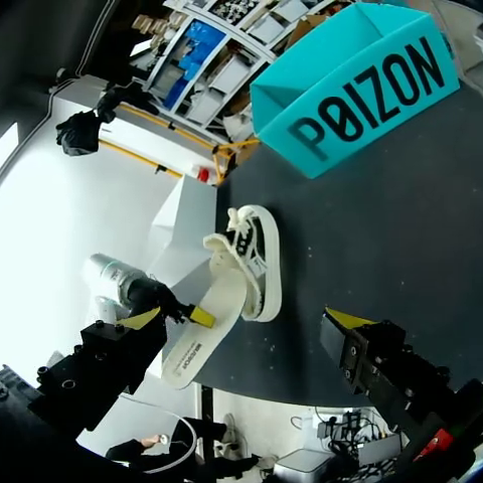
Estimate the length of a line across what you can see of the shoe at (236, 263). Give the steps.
Real size ≈ 13.5 cm
Endpoints: (210, 265), (279, 262)
Size in pixels = √((279 - 210)² + (265 - 262)²) = 69 px
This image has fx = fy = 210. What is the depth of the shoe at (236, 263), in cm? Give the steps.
Depth = focal length · real size / size in pixels = 210 · 13.5 / 69 = 41.1 cm
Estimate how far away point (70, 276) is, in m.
1.26
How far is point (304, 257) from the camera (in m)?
0.37
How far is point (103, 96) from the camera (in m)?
1.39
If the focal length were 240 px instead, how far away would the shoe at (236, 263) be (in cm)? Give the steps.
Depth = focal length · real size / size in pixels = 240 · 13.5 / 69 = 47.0 cm
